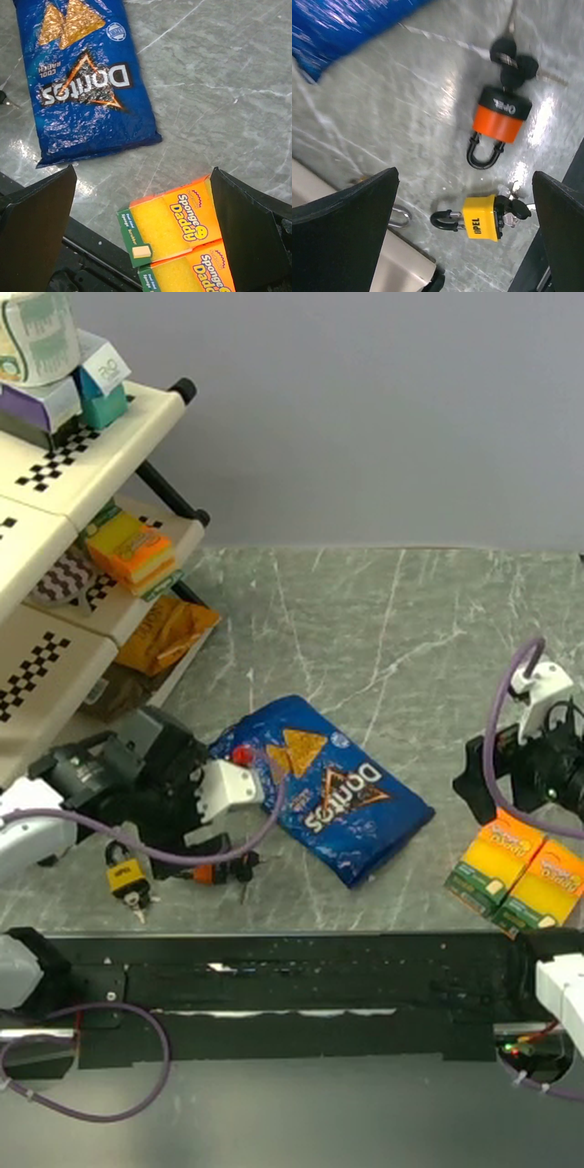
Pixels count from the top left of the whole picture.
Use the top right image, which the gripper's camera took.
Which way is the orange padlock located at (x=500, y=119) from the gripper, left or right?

Right

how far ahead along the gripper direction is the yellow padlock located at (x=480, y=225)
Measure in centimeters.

Roughly 1.3 cm

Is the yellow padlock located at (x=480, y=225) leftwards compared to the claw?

No

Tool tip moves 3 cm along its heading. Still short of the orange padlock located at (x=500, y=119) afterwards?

Yes

